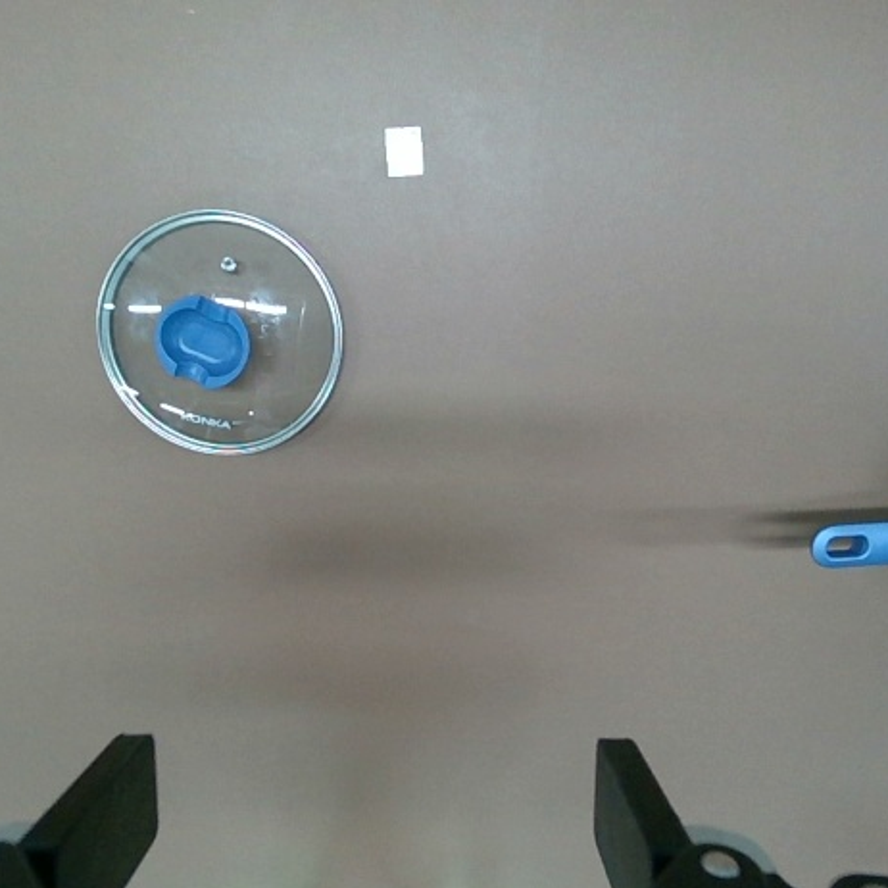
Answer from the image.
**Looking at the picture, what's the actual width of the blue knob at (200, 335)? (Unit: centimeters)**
Probably around 6.1 centimeters.

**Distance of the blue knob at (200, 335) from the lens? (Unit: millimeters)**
Looks like 482 millimeters.

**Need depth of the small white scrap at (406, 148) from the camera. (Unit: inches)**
19.6 inches from the camera.

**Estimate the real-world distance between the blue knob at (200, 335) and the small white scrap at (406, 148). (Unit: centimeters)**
Somewhere around 18.5 centimeters.

